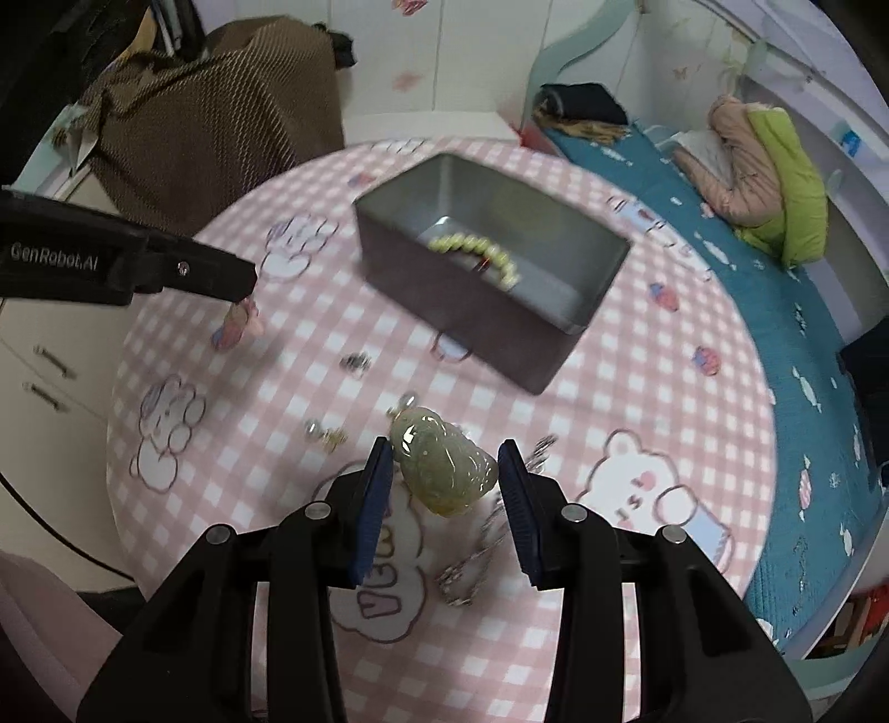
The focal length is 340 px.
How far should the jaws open to grab the green pendant?
A: 5.9 cm B: 2.9 cm C: 1.4 cm
-> B
What's the span of the green pendant along its longest direction?
A: 6.1 cm B: 4.2 cm C: 8.9 cm
-> B
Tell me the distance from the viewpoint to the green pendant.
A: 1.4 cm B: 5.7 cm C: 2.9 cm D: 11.3 cm
-> D
how far apart the grey box at (555, 261) and the green pendant at (442, 470)
A: 17.5 cm B: 8.1 cm
-> A
